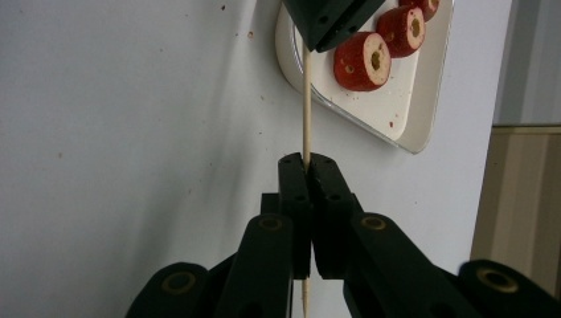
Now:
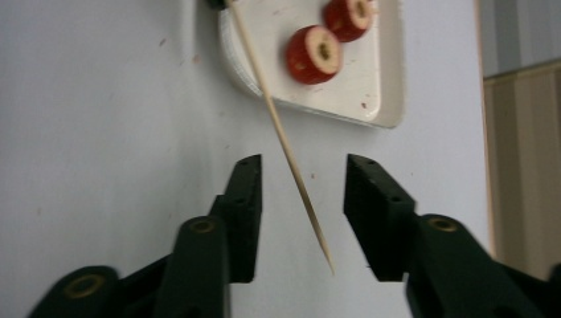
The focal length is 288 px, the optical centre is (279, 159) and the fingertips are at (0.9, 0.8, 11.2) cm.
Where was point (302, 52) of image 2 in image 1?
[357, 55]
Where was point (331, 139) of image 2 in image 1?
[353, 150]
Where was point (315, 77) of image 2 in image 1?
[360, 84]
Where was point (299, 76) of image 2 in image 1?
[345, 79]
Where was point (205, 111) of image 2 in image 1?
[247, 91]
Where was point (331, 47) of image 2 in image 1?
[381, 58]
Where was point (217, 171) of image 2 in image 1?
[246, 155]
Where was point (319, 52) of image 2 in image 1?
[371, 60]
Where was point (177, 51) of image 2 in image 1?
[236, 21]
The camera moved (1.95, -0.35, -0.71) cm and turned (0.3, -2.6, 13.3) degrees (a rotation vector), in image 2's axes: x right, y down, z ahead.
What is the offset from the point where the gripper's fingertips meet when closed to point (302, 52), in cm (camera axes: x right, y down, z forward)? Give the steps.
Same point in image 1: (357, 55)
Lens distortion: small
Corrected for the turn = (357, 55) rotated by (-0.3, 2.6, -13.3) degrees = (345, 39)
Parallax in x = 345 - 302 = 43 px
Pixels from centre = 345 - 279 = 66 px
Depth = (focal length * move right - pixels from centre * move ahead) / parallax = (288 * 1.95 - 66 * (-0.71)) / 43 = (561.6 - (-46.86)) / 43 = 608.46 / 43 = 14.2 cm
Right of the camera = (x - centre x) * depth / focal length = (302 - 279) * 14.2 / 288 = 1.1 cm
Down from the camera = (y - centre y) * depth / focal length = (52 - 159) * 14.2 / 288 = -5.3 cm
From the fingertips = (right, down, depth) - fingertips = (1.1, -5.3, 14.2) - (0.9, 0.8, 11.2) = (0.2, -6.1, 3.0) cm
Between the fingers? no
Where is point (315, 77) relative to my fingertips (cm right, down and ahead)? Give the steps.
Same point in image 1: (360, 84)
Lens distortion: small
Corrected for the turn = (360, 84) rotated by (-0.3, 2.6, -13.3) degrees = (354, 66)
Parallax in x = 354 - 315 = 39 px
Pixels from centre = 354 - 279 = 75 px
Depth = (focal length * move right - pixels from centre * move ahead) / parallax = (288 * 1.95 - 75 * (-0.71)) / 39 = (561.6 - (-53.25)) / 39 = 614.85 / 39 = 15.8 cm
Right of the camera = (x - centre x) * depth / focal length = (315 - 279) * 15.8 / 288 = 2.0 cm
Down from the camera = (y - centre y) * depth / focal length = (77 - 159) * 15.8 / 288 = -4.5 cm
From the fingertips = (right, down, depth) - fingertips = (2.0, -4.5, 15.8) - (0.9, 0.8, 11.2) = (1.1, -5.3, 4.6) cm
Between the fingers? no
